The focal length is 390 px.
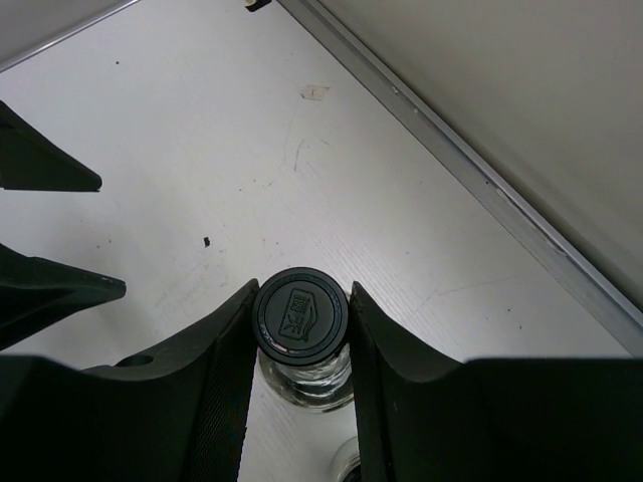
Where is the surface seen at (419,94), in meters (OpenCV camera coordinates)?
(0.119, -0.185, 0.478)

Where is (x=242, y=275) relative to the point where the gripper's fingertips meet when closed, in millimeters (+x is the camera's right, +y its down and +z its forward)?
(-71, 12, 236)

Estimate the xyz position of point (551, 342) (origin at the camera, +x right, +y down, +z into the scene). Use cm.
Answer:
(20.9, 8.8, 35.6)

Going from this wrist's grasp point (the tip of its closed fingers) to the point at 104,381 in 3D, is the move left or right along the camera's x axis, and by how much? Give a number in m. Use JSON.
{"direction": "left", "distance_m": 0.017}

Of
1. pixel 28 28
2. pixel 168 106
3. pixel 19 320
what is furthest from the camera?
pixel 28 28

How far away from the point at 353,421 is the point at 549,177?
299mm

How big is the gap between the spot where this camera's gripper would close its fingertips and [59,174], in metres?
0.214

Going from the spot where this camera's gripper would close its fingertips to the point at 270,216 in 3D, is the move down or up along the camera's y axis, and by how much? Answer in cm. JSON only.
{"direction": "up", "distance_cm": 4.8}

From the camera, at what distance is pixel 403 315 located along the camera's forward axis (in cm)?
36.8

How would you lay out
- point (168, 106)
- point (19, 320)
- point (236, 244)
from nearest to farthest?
point (19, 320), point (236, 244), point (168, 106)

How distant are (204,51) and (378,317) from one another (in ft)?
1.590

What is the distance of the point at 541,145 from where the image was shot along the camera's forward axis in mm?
369

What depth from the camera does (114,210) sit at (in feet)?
1.355

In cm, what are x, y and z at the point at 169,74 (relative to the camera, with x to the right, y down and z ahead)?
(-18.5, -20.9, 47.3)

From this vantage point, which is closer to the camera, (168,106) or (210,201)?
(210,201)

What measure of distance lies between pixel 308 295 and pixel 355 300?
0.015 m

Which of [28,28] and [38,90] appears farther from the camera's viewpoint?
[28,28]

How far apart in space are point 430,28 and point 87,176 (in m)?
0.345

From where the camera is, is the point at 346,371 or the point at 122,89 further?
the point at 122,89

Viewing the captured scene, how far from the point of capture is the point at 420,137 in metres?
0.445

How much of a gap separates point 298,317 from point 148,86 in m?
0.455

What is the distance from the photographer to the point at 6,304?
196 millimetres

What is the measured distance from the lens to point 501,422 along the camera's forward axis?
0.032 m

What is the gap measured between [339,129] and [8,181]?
304 mm

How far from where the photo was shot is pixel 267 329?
0.389 feet

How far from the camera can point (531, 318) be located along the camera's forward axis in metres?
0.363

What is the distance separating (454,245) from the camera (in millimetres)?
390
